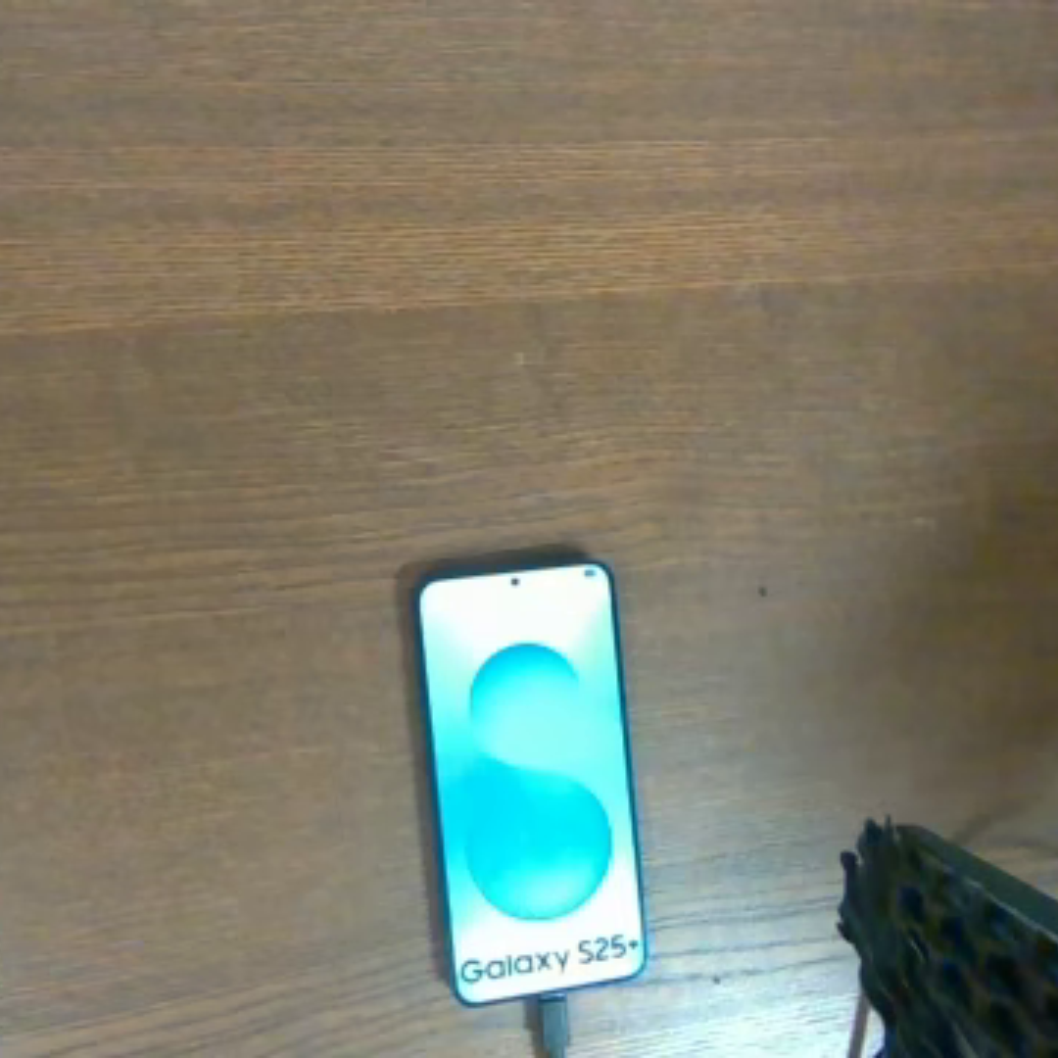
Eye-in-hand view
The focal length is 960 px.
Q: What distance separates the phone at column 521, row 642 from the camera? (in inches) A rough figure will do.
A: That's 14 inches.
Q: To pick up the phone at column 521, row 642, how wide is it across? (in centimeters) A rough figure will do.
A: Just about 7 centimeters.
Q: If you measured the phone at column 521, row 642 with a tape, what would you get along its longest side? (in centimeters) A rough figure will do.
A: Somewhere around 16 centimeters.
